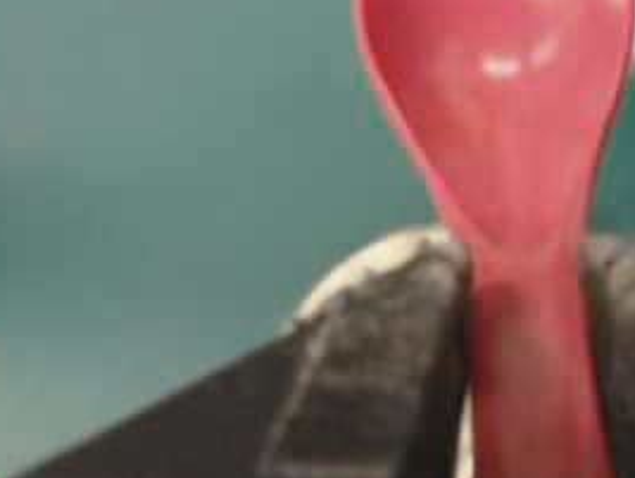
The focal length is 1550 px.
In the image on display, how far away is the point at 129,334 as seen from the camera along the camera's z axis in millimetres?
346

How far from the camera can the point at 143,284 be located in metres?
0.351

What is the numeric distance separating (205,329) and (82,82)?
79 mm

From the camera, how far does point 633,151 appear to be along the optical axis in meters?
0.338

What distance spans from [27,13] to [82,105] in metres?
0.036

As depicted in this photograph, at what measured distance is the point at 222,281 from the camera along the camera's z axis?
34.7 cm

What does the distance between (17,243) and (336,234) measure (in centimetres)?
7.6

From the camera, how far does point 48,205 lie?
0.368 m

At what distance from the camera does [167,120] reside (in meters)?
0.372

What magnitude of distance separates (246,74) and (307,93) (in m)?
0.017

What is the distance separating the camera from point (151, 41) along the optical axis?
385 millimetres

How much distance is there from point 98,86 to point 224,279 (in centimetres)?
6.6

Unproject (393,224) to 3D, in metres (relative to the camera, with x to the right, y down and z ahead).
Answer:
(0.017, -0.003, 0.343)

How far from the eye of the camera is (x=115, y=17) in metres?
0.391

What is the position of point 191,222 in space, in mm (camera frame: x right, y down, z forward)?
(-29, -4, 357)

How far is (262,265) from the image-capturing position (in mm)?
347

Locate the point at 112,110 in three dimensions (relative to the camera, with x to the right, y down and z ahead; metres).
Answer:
(-0.050, -0.031, 0.377)
